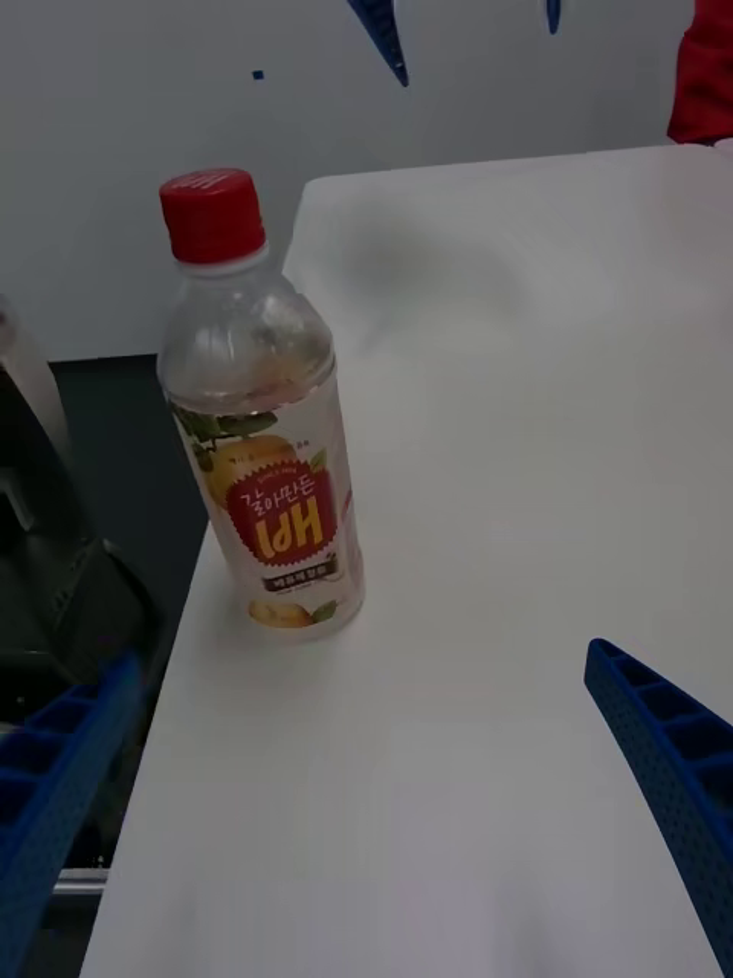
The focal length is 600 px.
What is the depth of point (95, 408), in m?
1.937
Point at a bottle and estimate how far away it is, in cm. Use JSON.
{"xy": [251, 382], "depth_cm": 20.3}
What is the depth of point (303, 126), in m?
1.521
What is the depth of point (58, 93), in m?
1.455
